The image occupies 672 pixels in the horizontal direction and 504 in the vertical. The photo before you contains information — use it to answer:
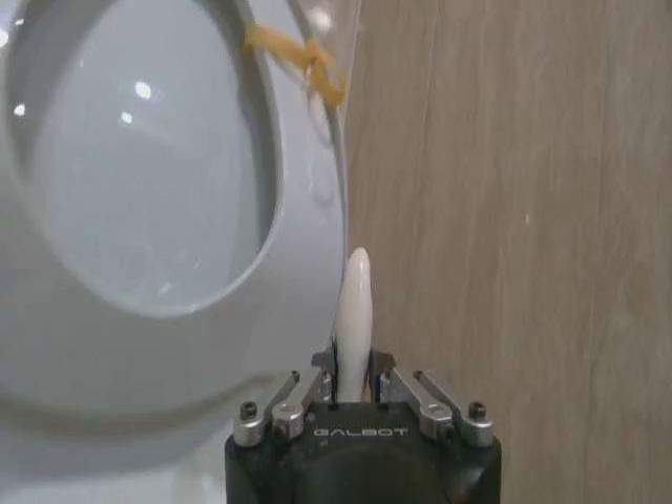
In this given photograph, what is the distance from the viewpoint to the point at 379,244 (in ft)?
2.413

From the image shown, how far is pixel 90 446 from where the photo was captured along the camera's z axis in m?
0.249

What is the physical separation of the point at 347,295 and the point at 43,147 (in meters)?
0.254

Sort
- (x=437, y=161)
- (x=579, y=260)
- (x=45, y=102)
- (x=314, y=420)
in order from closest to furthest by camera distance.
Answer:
1. (x=314, y=420)
2. (x=45, y=102)
3. (x=579, y=260)
4. (x=437, y=161)

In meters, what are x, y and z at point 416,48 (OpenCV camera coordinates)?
(0.178, -0.350, 0.767)

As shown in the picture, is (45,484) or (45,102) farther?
(45,102)

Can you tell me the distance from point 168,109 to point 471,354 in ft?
1.627

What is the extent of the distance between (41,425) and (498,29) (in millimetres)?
755

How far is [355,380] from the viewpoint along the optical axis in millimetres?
197

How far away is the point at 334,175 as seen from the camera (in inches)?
15.79

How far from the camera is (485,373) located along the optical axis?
0.531 metres

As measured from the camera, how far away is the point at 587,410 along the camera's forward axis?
433 millimetres

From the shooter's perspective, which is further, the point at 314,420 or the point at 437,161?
the point at 437,161

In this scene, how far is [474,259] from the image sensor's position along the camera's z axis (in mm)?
579

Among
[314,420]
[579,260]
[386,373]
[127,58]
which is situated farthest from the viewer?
[579,260]

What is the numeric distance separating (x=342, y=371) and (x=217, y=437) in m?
0.171

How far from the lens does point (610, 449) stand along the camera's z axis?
0.409 meters

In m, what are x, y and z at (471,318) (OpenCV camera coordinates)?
(0.222, 0.078, 0.562)

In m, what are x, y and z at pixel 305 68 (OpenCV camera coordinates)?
(-0.038, -0.166, 0.404)

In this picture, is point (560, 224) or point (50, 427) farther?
point (560, 224)

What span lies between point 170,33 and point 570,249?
1.797 feet

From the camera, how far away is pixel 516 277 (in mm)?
526

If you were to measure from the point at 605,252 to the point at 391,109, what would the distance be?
479mm
